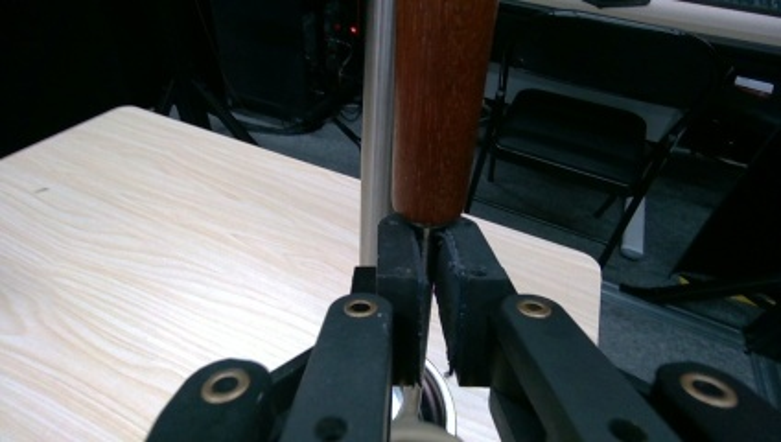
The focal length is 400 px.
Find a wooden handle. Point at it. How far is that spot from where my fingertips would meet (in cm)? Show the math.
Where the fingertips would meet: at (421, 244), depth: about 11.2 cm
Wooden handle: at (442, 26), depth: about 7.4 cm
Forward = object depth - fingertip depth = 7.4 - 11.2 = -3.8 cm
Right of the fingertips: about 0.1 cm
Down from the fingertips: about -4.3 cm
Total distance = sqrt(forward^2 + right^2 + down^2) = sqrt((-3.8)^2 + 0.1^2 + (-4.3)^2) = 5.7 cm
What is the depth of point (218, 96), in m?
1.705
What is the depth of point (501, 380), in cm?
7.4
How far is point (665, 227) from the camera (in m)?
1.488
